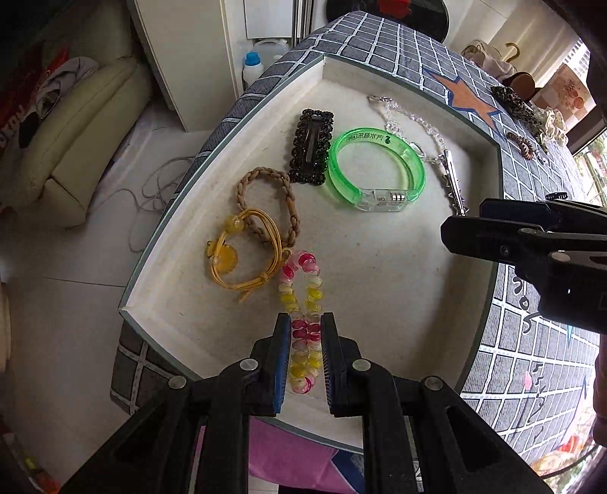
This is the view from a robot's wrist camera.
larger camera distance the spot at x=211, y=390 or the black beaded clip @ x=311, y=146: The black beaded clip @ x=311, y=146
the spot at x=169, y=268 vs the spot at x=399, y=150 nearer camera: The spot at x=169, y=268
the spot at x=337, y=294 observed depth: 14.7 cm
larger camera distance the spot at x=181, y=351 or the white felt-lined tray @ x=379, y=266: The white felt-lined tray @ x=379, y=266
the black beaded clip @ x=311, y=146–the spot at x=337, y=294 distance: 11.2 cm
